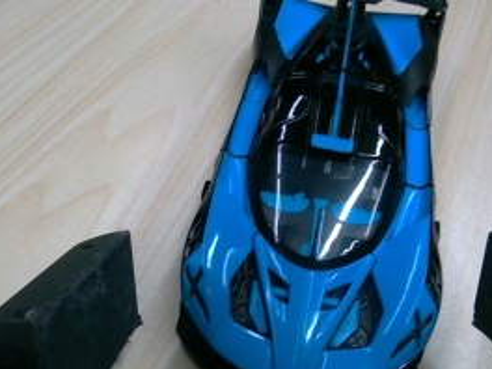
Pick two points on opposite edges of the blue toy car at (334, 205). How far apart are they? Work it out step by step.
True size: about 6.5 cm
Edge pixels: (201, 204), (433, 207)
Size in pixels = sqrt((433 - 201)^2 + (207 - 204)^2) = 232 px
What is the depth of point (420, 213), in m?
0.112
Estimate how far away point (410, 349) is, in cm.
10.0
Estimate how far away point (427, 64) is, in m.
0.136
